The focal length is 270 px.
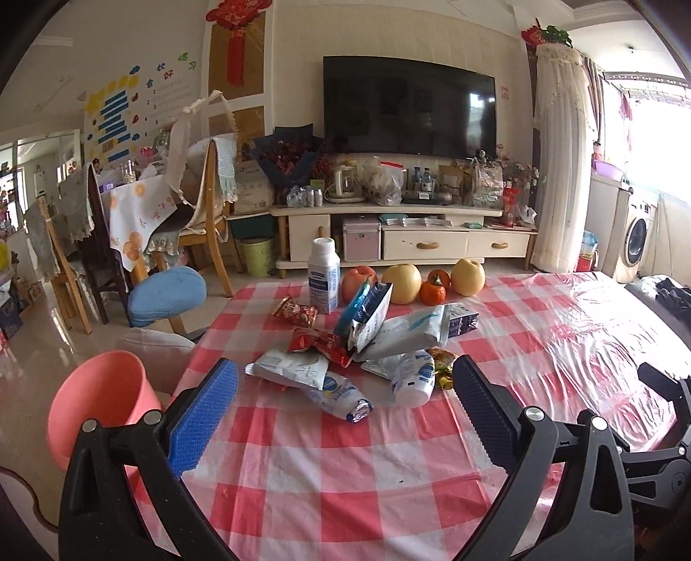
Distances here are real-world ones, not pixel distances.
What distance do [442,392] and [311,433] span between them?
0.175m

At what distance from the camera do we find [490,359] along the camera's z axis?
360mm

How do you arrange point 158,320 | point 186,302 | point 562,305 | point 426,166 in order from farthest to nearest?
1. point 426,166
2. point 186,302
3. point 158,320
4. point 562,305

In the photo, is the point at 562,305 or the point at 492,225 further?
the point at 492,225

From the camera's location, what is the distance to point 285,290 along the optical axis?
1.893ft

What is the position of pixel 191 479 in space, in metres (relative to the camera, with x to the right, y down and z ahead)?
(-0.167, 0.209, 0.191)

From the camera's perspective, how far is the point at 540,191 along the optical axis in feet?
4.889

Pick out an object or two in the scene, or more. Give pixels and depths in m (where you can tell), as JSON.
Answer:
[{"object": "pink bin", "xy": [96, 401]}, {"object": "checked tablecloth", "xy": [345, 474], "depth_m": 0.220}]

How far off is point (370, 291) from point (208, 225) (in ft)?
3.863

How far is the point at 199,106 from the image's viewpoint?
2.938ft

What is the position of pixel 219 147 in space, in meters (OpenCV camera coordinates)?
(-0.641, -0.691, 1.094)

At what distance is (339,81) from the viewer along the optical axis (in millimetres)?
1309

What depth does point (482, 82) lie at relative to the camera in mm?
1285

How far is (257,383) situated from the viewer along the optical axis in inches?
13.15

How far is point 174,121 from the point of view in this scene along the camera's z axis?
1.287m

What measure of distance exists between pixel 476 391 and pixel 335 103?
174.9 cm

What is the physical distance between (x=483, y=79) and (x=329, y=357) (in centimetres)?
206.3

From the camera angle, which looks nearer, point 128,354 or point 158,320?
point 128,354
